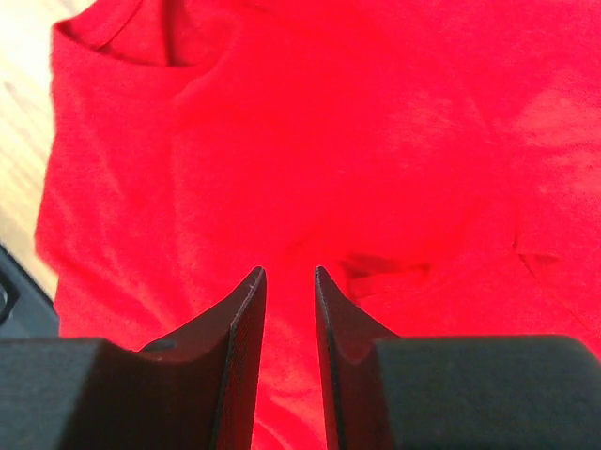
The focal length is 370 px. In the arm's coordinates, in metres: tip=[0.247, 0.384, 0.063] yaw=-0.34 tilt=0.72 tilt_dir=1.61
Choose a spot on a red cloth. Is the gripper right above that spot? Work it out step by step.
Red cloth: at (404, 145)
Going straight down, the gripper lands at: (316, 249)
Offset right in the image ≈ 0.041 m
Offset up in the image ≈ 0.051 m
Image right, in the arm's axes = (cos(yaw), sin(yaw)) = (cos(-0.34), sin(-0.34)) = (0.943, -0.333)
Image up, in the arm's axes = (-sin(yaw), cos(yaw)) = (0.333, 0.943)
Move = offset right * image right + offset up * image up = 0.041 * (0.943, -0.333) + 0.051 * (0.333, 0.943) = (0.056, 0.034) m
Goal = tip + move = (0.247, 0.384) + (0.056, 0.034) = (0.303, 0.418) m
Distance to move = sqrt(0.056^2 + 0.034^2) = 0.066 m
Lined up (within 0.02 m)? 0.066 >= 0.02, so no
